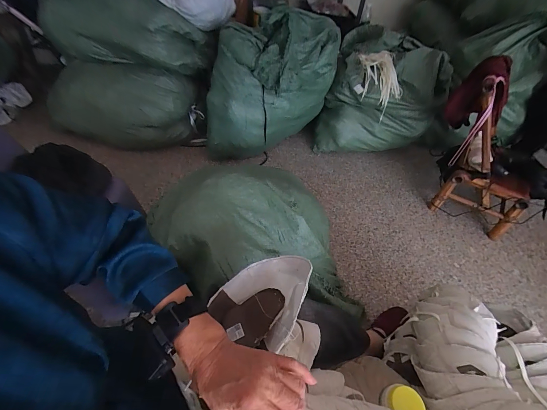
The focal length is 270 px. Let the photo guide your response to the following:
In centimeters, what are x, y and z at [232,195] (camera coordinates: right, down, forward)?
(-10.6, -2.4, 69.1)

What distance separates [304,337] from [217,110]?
113.7 cm

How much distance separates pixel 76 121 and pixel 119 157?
371 millimetres

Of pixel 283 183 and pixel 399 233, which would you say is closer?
pixel 283 183

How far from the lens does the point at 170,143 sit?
147.2 centimetres

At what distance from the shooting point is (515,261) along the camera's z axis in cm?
112.5

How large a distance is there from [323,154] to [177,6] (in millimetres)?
1078

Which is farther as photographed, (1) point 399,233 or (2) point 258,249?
(1) point 399,233

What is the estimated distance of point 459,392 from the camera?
1.553ft

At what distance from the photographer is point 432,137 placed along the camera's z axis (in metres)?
1.398

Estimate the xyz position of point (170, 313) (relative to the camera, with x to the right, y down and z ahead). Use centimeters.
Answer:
(-12.2, 12.9, 31.5)

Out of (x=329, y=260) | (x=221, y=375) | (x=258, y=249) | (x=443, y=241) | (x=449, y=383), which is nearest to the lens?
(x=221, y=375)

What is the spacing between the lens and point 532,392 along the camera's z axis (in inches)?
20.29

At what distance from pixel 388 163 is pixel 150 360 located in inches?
56.70

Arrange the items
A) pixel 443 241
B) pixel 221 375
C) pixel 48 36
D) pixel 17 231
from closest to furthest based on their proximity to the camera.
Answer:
pixel 17 231 → pixel 221 375 → pixel 443 241 → pixel 48 36

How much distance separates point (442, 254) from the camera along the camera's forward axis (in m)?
1.123

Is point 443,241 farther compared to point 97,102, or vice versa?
point 97,102

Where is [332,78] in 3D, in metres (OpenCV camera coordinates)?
(0.295, -0.639, 1.336)

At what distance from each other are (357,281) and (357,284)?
0.011 meters

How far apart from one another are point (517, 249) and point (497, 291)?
0.294m

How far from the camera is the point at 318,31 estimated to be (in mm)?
1144

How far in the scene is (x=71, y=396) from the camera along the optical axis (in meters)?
0.226

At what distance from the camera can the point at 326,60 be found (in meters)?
1.191
